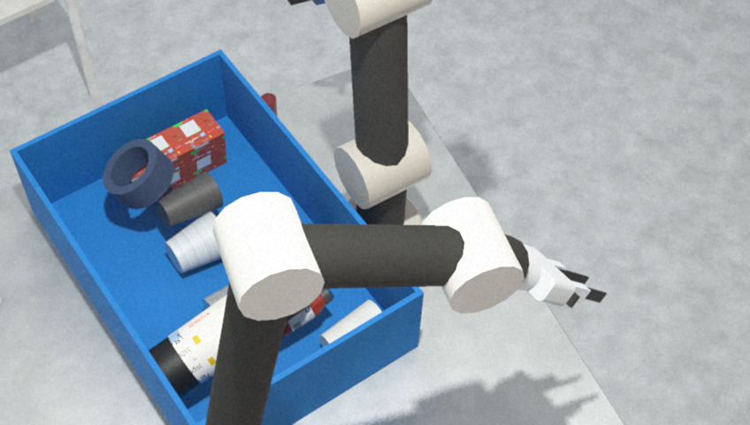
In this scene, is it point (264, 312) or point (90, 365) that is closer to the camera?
point (264, 312)

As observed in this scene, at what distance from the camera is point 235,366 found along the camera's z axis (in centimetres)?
132.2

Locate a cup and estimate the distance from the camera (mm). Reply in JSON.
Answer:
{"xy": [190, 200], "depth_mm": 1934}

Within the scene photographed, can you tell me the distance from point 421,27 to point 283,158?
5.326 feet

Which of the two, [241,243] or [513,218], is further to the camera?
[513,218]

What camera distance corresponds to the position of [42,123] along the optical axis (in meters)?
3.307

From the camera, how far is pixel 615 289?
3.036 m

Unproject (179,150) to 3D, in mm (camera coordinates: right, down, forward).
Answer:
(-337, -106, 2023)

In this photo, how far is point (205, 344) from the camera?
1758 millimetres

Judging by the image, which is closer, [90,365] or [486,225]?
[486,225]

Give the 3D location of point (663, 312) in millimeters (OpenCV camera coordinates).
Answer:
(736, 256, 2999)

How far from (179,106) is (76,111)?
1347 mm

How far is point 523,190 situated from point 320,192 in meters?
1.360

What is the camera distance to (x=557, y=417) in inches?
73.11

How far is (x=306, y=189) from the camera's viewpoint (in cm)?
199.9

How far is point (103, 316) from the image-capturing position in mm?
1907

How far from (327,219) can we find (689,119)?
67.75 inches

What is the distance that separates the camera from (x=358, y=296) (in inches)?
77.65
